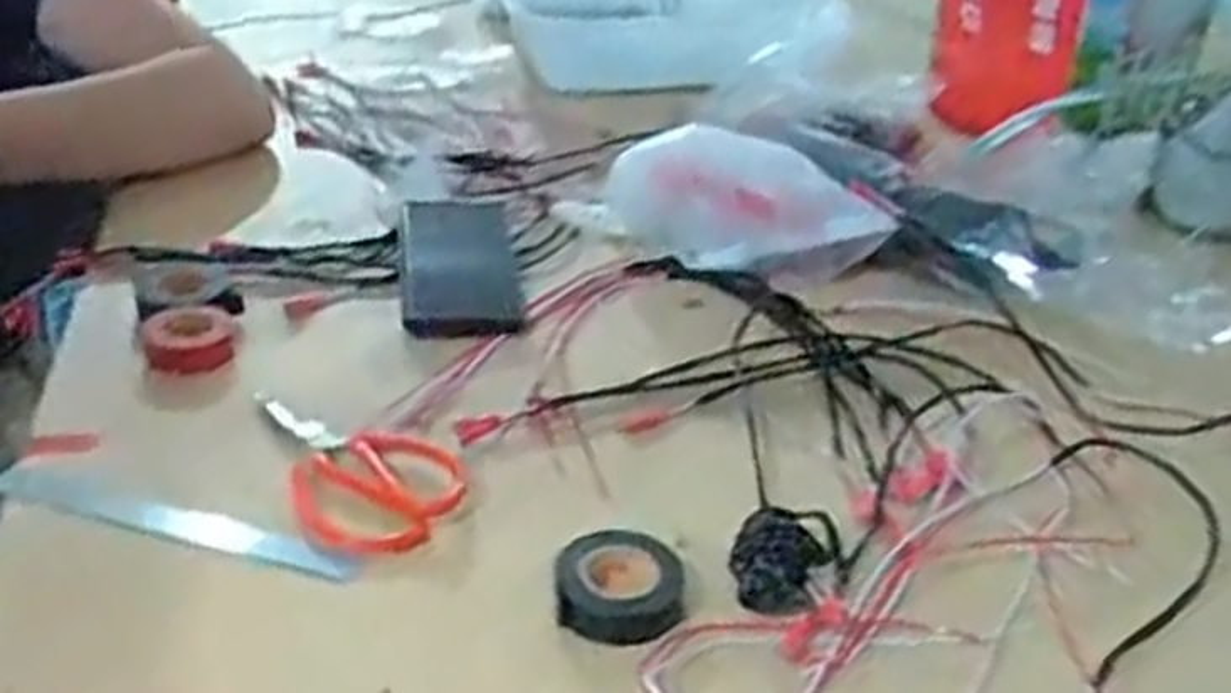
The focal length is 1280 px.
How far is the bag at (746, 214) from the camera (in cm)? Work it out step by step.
Edge pixels: (552, 208), (897, 227)
Physical size: about 23.8 cm
Size in pixels = sqrt((897 - 552)^2 + (227 - 208)^2) = 346 px
Depth = focal length * physical size / size in pixels = 1280 * 23.8 / 346 = 88.0 cm
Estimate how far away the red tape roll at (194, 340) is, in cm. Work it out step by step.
Edge pixels: (137, 337), (238, 337)
Physical size: about 6.0 cm
Size in pixels = 238 - 137 = 101 px
Depth = focal length * physical size / size in pixels = 1280 * 6.0 / 101 = 76.0 cm
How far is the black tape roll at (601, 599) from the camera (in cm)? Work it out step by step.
Edge pixels: (554, 587), (684, 587)
Physical size: about 6.0 cm
Size in pixels = 684 - 554 = 130 px
Depth = focal length * physical size / size in pixels = 1280 * 6.0 / 130 = 59.1 cm
